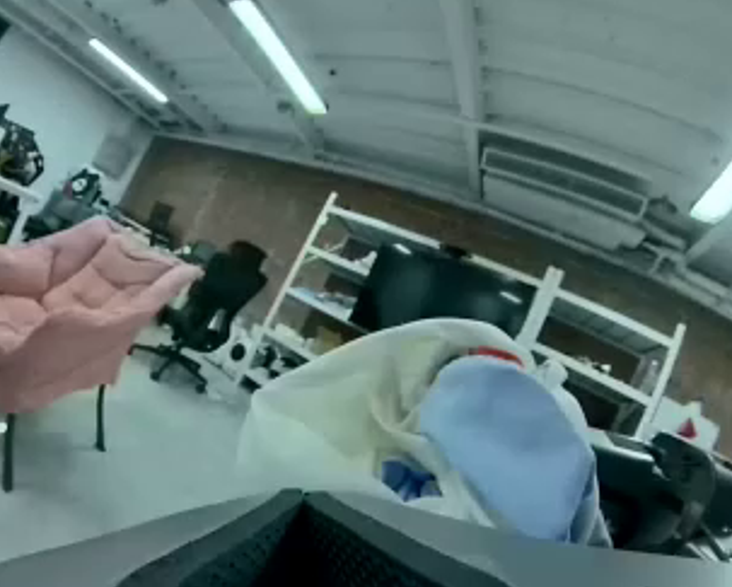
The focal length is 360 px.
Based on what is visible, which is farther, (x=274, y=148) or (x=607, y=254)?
(x=274, y=148)

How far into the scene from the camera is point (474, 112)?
2.533m

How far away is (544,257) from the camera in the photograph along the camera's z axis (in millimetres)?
3286

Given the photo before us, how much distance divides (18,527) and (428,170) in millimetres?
4132

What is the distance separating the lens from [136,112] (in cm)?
497.0

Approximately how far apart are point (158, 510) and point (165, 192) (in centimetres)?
535.4

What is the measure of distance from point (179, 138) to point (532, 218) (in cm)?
527.5

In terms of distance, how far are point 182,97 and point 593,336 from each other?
18.414 ft

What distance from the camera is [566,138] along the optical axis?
2554 millimetres

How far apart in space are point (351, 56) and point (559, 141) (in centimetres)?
171.9

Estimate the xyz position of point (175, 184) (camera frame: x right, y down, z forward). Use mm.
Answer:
(-2933, -1764, 5139)

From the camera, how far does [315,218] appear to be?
13.595 ft

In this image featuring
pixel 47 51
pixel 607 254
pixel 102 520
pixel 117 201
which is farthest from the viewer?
pixel 117 201

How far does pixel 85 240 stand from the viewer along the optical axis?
4.230 ft

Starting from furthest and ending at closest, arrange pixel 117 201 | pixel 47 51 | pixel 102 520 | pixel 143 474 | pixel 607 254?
pixel 117 201, pixel 47 51, pixel 607 254, pixel 143 474, pixel 102 520

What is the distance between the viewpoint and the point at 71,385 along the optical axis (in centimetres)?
94.4

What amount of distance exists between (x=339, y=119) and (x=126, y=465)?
3.751m

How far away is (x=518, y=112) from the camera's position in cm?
258.4

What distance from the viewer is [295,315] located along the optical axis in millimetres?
3738

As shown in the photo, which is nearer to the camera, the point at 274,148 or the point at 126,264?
the point at 126,264

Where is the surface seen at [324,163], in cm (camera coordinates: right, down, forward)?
(-45.0, -154.1, 419.0)

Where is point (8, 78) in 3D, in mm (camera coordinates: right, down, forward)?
(-4805, -3195, 3245)

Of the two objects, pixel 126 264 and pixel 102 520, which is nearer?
pixel 102 520
